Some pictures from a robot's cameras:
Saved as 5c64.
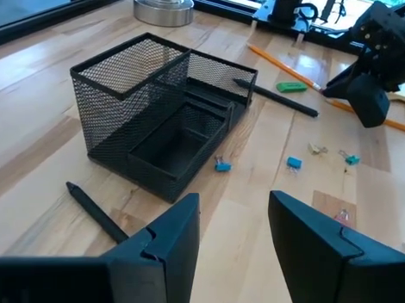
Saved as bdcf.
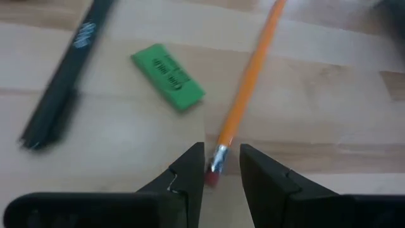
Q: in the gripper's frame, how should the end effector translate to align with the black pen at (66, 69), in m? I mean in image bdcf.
left 0.078 / up 0.041

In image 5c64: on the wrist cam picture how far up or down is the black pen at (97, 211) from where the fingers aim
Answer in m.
down 0.068

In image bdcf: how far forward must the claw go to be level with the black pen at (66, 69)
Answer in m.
0.006

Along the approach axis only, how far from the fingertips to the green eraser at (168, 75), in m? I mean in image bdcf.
0.017

